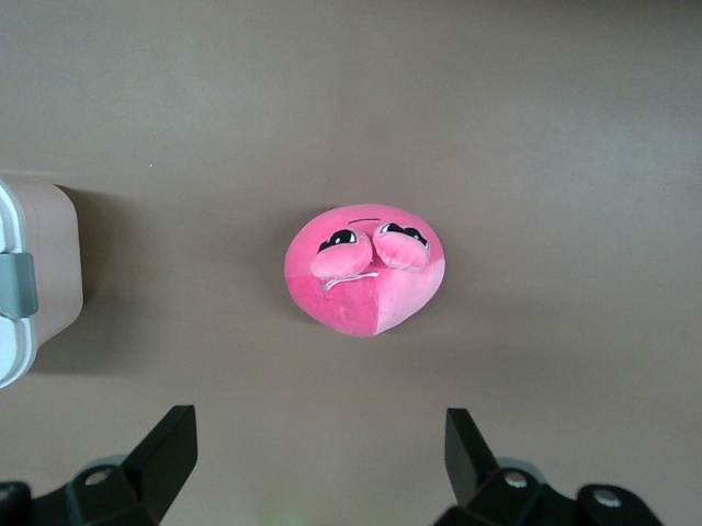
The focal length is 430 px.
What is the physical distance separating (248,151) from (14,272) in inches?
11.04

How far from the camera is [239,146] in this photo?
540 mm

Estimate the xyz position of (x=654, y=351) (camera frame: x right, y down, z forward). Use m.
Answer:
(0.436, 0.126, 0.610)

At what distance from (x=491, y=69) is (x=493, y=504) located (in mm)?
545

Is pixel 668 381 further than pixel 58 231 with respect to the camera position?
Yes

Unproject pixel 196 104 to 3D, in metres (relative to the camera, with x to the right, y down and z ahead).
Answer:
(-0.196, -0.201, 0.528)

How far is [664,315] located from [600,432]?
0.20m

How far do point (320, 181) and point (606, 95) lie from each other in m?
0.38

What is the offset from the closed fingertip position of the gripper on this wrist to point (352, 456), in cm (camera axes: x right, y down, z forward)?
(0.9, 22.7, 46.8)

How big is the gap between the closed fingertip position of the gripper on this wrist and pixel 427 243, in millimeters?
271

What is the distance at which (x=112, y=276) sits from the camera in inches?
22.37

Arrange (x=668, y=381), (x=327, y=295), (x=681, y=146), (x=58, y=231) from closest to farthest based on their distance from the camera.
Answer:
(x=327, y=295), (x=58, y=231), (x=681, y=146), (x=668, y=381)

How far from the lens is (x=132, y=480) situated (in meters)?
0.11

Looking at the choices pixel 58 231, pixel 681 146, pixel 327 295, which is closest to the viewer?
pixel 327 295

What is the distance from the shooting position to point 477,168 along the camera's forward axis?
55.3 cm

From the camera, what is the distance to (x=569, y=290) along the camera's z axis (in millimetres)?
589

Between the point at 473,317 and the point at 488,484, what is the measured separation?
1.658 ft

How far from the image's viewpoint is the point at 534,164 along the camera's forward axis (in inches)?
21.81

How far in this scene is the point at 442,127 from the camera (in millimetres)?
542

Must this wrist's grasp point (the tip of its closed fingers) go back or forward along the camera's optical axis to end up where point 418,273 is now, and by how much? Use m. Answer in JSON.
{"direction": "forward", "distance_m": 0.278}

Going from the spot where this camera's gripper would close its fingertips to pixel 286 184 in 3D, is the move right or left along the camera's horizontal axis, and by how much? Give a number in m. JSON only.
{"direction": "left", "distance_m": 0.076}

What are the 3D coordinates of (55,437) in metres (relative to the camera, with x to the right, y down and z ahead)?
(-0.435, 0.253, 0.613)

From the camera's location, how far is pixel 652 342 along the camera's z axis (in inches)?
23.92

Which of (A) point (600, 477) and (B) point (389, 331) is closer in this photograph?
(B) point (389, 331)

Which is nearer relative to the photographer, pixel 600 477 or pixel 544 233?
pixel 544 233

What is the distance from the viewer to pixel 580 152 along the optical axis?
1.812 ft

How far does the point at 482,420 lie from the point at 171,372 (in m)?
0.46
